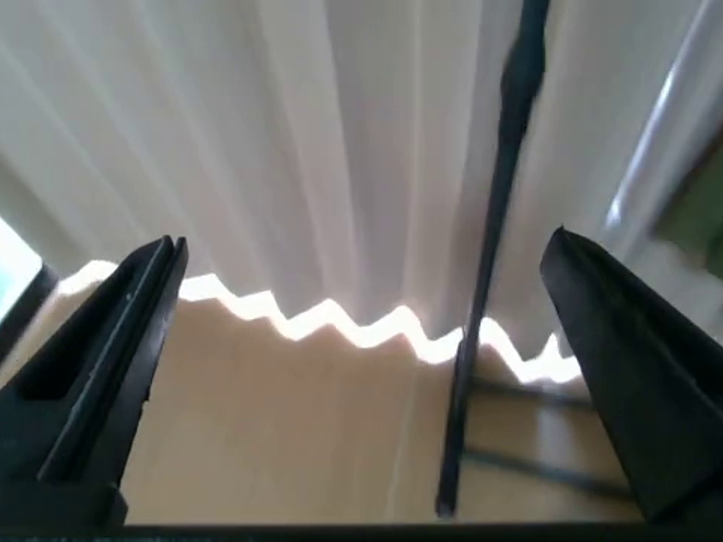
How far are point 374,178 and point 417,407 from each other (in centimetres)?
57.4

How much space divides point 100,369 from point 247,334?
1.238 meters

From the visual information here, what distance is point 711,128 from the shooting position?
60.8 cm

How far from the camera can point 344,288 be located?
1149 mm

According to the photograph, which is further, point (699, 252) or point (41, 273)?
point (41, 273)

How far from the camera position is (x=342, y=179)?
0.824 meters

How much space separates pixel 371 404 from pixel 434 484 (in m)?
0.220

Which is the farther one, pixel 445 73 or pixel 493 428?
pixel 493 428

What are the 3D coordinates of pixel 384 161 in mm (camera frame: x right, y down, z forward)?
(36, -176, 795)

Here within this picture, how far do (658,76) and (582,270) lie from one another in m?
0.544

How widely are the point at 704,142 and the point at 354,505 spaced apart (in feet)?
2.901

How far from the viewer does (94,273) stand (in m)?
1.433

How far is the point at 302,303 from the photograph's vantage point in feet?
4.166

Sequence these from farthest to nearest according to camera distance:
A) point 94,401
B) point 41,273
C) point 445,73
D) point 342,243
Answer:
point 41,273 > point 342,243 > point 445,73 > point 94,401

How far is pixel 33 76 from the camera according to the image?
0.803 metres

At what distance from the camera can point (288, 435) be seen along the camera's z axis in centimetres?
114.4

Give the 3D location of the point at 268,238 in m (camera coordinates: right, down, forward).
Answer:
(-0.203, -0.072, 1.068)

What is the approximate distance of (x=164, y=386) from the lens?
1252 mm

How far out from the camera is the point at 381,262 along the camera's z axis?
3.377ft

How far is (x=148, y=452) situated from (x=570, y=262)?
1241mm

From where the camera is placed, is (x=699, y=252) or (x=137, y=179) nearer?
(x=699, y=252)

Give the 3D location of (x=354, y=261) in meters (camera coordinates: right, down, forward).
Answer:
(-0.016, -0.022, 1.027)

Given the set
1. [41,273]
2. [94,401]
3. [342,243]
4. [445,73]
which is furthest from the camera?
[41,273]
